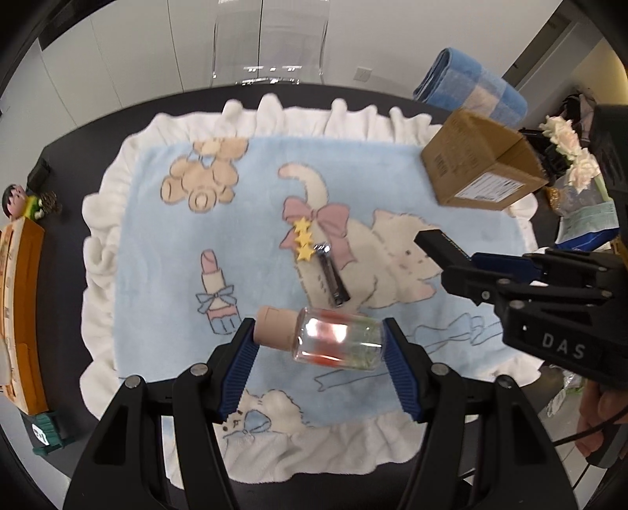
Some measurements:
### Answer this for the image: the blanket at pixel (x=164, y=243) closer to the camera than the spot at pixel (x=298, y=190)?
Yes

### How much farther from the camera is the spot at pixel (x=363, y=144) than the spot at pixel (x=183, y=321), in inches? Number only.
4.3

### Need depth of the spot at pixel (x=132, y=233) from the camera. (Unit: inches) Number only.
8.7

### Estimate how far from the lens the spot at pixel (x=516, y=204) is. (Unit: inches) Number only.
14.2

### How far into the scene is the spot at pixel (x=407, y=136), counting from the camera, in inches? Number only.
13.6

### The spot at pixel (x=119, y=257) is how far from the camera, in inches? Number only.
8.2

